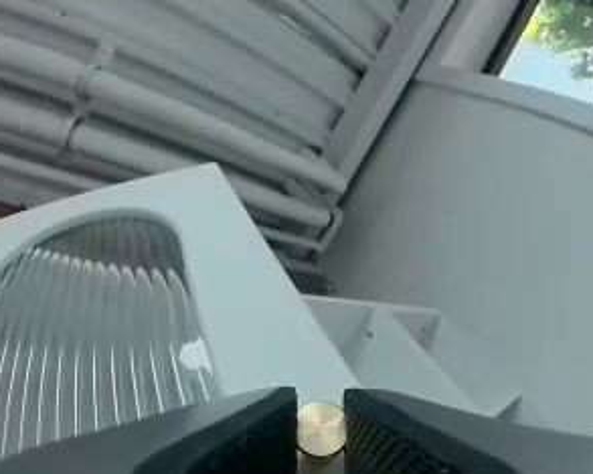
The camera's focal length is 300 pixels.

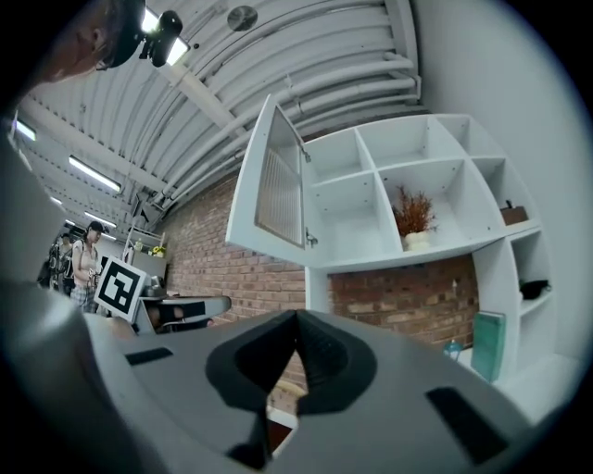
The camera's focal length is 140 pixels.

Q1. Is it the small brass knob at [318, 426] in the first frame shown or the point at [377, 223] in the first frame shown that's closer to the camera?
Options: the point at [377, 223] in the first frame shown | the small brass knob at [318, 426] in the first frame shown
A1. the small brass knob at [318, 426] in the first frame shown

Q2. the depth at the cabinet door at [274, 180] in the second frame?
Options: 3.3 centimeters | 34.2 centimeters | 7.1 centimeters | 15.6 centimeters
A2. 34.2 centimeters

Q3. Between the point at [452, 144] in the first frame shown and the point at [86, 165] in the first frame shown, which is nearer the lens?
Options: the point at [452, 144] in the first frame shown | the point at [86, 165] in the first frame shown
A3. the point at [86, 165] in the first frame shown

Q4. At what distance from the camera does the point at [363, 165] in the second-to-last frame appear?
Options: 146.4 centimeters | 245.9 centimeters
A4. 146.4 centimeters

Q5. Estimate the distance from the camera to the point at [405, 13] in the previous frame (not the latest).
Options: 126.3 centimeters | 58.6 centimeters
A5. 126.3 centimeters

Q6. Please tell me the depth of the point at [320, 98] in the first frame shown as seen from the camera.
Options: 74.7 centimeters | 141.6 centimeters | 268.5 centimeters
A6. 141.6 centimeters

